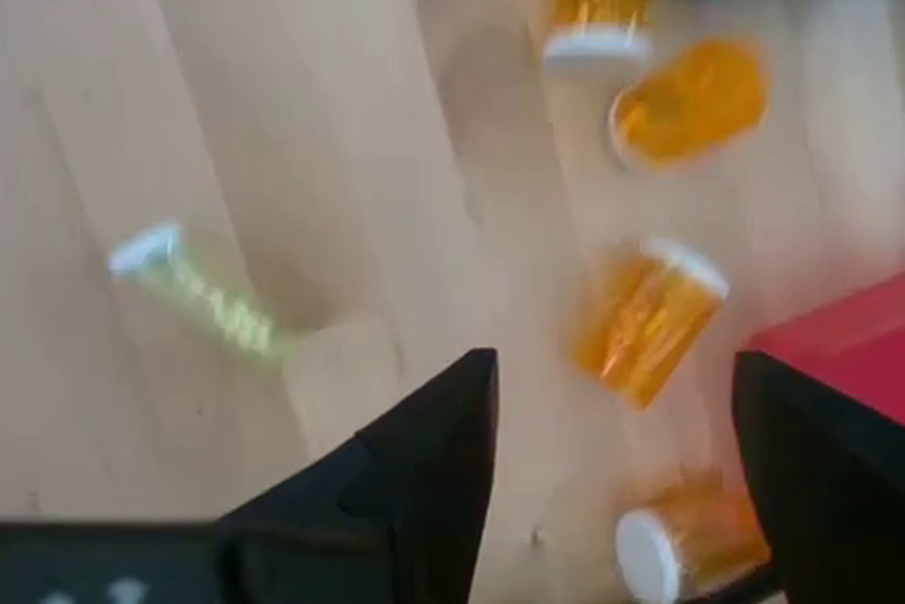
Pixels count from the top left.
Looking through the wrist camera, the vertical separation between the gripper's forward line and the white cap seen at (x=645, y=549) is 0.190 m down.
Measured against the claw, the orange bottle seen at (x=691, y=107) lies right.
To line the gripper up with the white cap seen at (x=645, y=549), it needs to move 0.035 m right.
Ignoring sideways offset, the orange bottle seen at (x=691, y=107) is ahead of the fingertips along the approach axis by 0.179 m.
